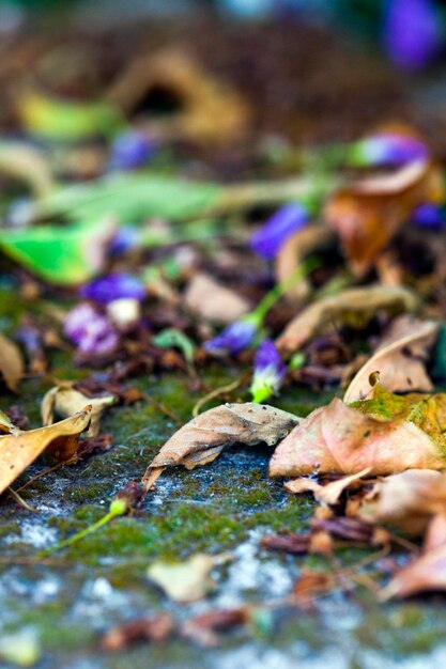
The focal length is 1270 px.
* **the purple flower at pixel (386, 150) real width:** 0.5 in
* **depth at the green leaf at pixel (133, 199):** 18.1 in
* **the purple flower at pixel (386, 150) length:** 1.1 in
* **the tiny green sprout z-depth:** 11.3 in
* **the brown dry leaf at pixel (353, 445)–the green leaf at pixel (133, 199) distance:** 7.7 in
* **depth reading for the purple flower at pixel (386, 150):** 18.6 in
